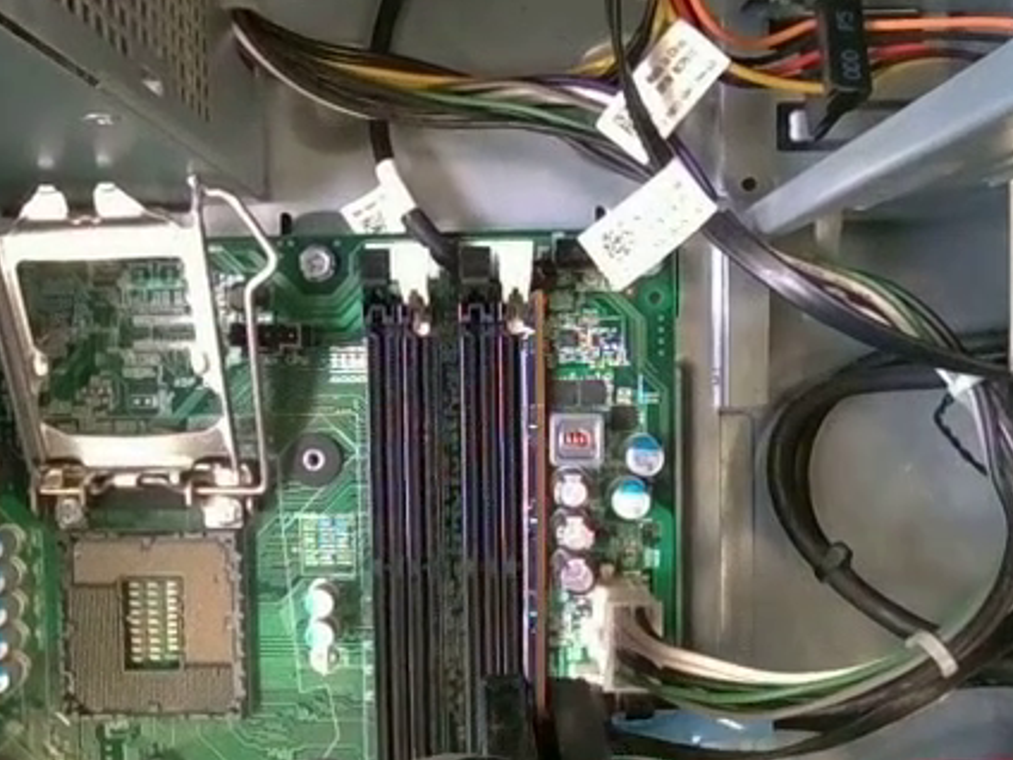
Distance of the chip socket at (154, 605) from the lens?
Approximately 214 millimeters.
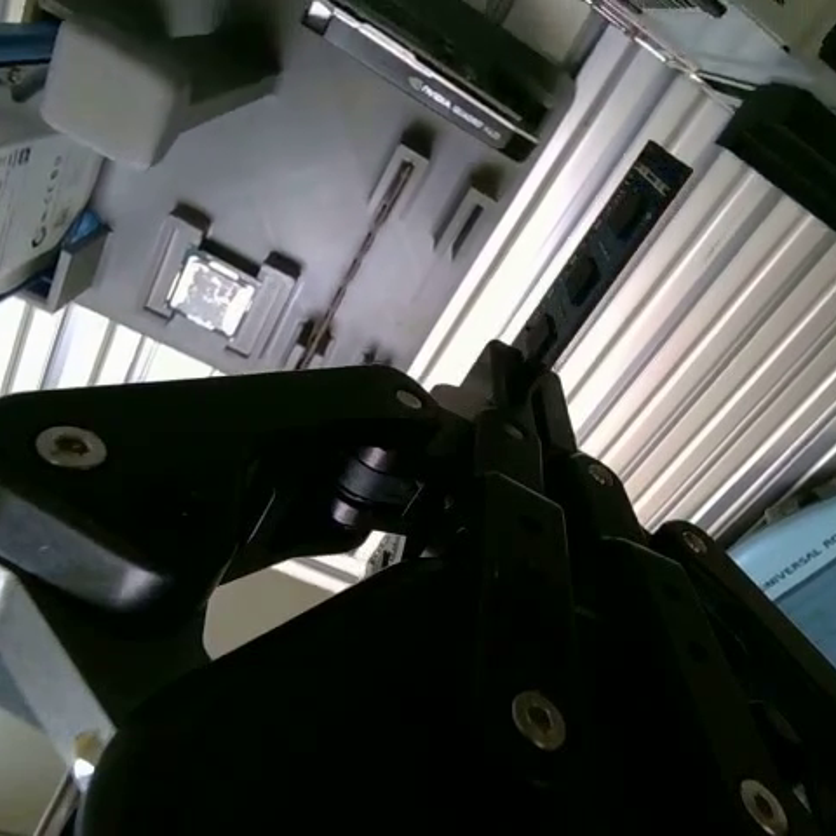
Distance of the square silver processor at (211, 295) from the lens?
Approximately 335 millimeters.
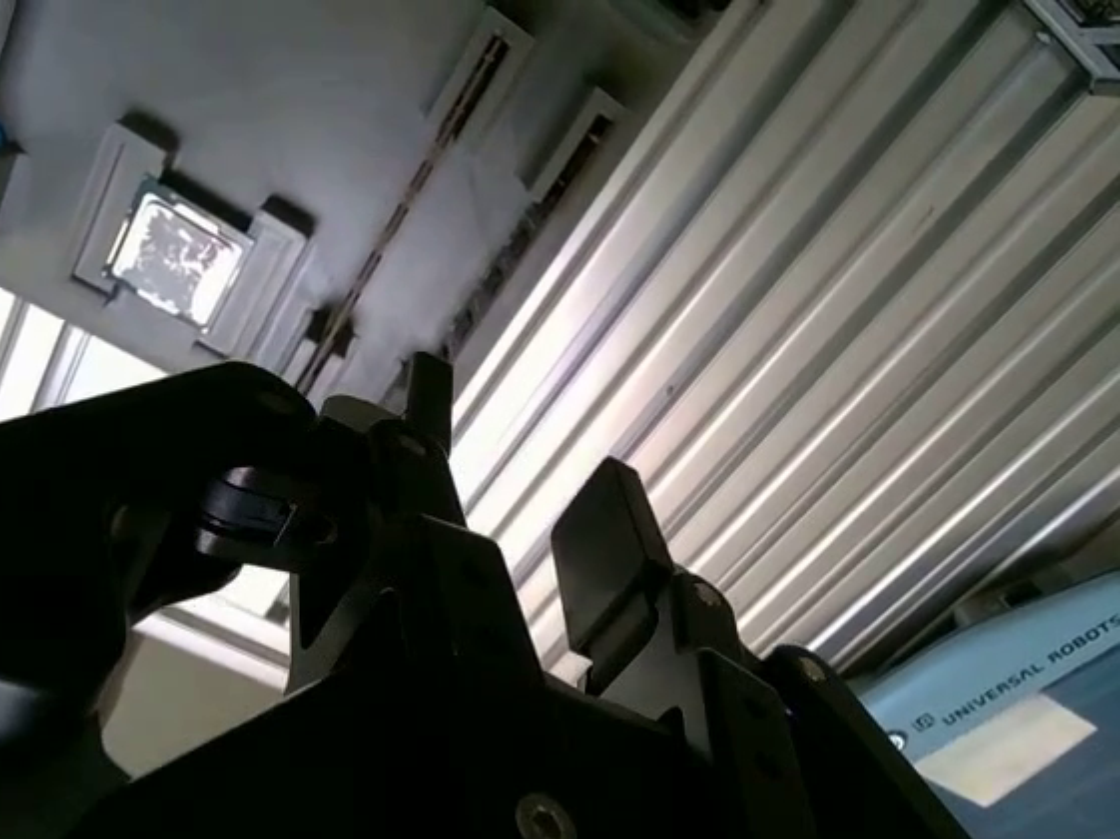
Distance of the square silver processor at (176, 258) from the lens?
Approximately 250 millimeters.
